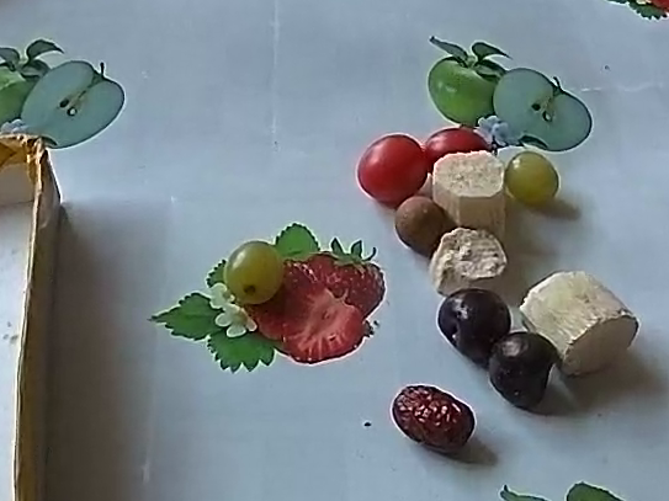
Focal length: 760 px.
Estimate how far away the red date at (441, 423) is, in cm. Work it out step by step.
Actual span: about 3.1 cm
Opposite edges: (393, 399), (470, 437)
Span in the image = sqrt((470 - 393)^2 + (437 - 399)^2) = 86 px
Depth = focal length * actual span / span in the image = 760 * 3.1 / 86 = 27.4 cm
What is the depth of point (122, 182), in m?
0.35
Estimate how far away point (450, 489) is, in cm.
26.1
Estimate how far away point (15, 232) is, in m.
0.33
